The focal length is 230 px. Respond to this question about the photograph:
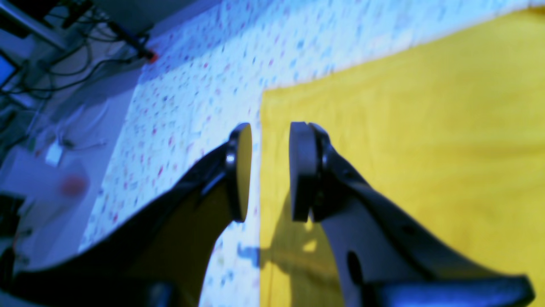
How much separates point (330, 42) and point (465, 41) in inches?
6.68

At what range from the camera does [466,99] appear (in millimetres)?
237

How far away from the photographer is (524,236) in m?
0.179

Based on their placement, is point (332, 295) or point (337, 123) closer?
point (332, 295)

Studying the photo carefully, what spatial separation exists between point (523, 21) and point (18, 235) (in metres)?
0.969

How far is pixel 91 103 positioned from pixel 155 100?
0.295 meters

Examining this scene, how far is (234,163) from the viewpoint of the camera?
9.2 cm

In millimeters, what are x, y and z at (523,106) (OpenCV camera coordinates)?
(231, -46, 212)

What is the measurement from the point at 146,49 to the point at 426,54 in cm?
62.8

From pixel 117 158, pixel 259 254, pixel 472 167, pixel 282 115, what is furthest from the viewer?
pixel 117 158

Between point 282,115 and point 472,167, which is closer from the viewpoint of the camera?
point 472,167

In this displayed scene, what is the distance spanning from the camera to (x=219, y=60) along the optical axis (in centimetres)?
46.7

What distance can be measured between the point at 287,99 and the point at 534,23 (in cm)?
28.4

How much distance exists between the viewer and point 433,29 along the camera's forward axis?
0.936 ft

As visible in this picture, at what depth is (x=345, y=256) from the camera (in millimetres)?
83

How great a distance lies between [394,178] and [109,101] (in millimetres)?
692

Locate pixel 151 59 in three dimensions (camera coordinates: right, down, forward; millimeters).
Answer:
(-325, -251, 599)

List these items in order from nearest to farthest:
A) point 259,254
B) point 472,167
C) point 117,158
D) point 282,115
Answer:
point 472,167
point 259,254
point 282,115
point 117,158

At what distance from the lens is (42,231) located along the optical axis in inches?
19.23

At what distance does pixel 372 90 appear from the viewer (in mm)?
292

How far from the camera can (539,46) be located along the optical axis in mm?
225

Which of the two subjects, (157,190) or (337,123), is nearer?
(337,123)

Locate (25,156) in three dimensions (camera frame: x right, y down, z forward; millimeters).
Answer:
(-448, 1, 405)
